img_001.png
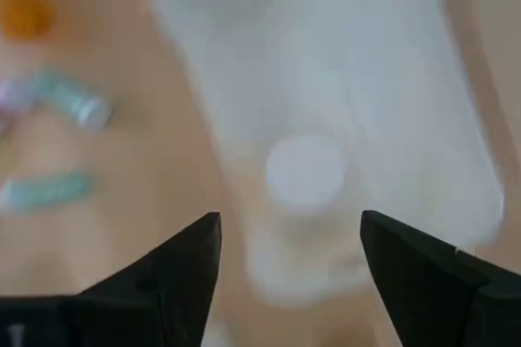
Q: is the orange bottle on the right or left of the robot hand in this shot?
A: left
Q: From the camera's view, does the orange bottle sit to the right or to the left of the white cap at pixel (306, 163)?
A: left
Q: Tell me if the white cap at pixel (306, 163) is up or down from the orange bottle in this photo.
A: down
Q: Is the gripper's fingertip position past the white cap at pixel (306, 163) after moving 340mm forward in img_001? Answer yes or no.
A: yes
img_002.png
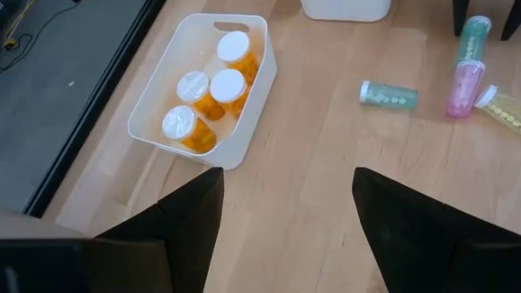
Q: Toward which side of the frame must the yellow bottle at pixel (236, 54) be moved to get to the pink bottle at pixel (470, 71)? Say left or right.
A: right
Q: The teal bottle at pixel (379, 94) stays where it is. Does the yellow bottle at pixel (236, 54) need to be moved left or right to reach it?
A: right
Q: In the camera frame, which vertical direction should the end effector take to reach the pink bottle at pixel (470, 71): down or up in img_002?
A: up
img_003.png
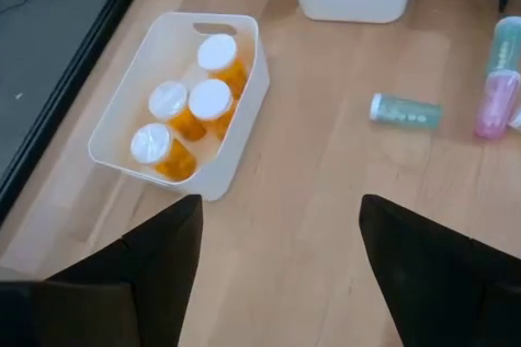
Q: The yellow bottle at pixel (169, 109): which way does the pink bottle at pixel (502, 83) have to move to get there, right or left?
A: left
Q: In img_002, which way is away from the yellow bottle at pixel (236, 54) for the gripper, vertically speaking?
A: down
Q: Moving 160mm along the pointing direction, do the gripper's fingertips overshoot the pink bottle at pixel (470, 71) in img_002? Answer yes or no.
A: no
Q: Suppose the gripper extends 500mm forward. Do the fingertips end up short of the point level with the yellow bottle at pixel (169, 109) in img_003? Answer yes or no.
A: no
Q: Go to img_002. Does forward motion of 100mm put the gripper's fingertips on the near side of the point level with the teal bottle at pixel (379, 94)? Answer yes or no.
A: yes
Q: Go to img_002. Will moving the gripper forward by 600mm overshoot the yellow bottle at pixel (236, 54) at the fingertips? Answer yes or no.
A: yes
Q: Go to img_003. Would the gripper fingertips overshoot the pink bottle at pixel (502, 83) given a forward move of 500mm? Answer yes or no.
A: yes
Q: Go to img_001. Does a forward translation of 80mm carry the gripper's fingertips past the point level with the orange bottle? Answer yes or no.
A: no
